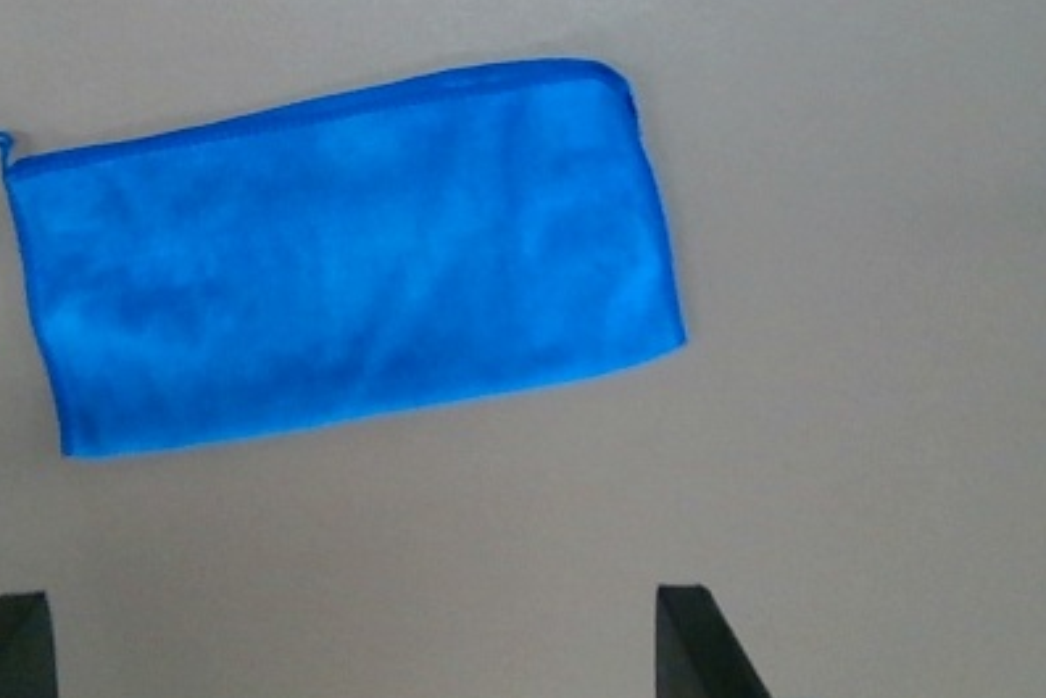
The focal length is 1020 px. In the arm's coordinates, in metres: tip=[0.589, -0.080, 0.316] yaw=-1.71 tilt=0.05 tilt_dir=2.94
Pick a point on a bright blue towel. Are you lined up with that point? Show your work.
Bright blue towel: pixel (436, 238)
Spot straight below the gripper: (394, 255)
Gap right in the picture ≈ 0.019 m
Gap up in the picture ≈ 0.008 m
Picture right, in the arm's axes = (cos(yaw), sin(yaw)) = (cos(-1.71), sin(-1.71)) = (-0.139, -0.990)
Picture up, in the arm's axes = (-sin(yaw), cos(yaw)) = (0.990, -0.139)
Move = gap right · picture right + gap up · picture up = 0.019 · (-0.139, -0.990) + 0.008 · (0.990, -0.139) = (0.005, -0.020) m
New position = tip + move = (0.589, -0.080) + (0.005, -0.020) = (0.594, -0.100) m
Distance to move = √(0.005² + (-0.020)²) = 0.021 m
Lined up (within 0.02 m)? 0.021 ≥ 0.02, so no
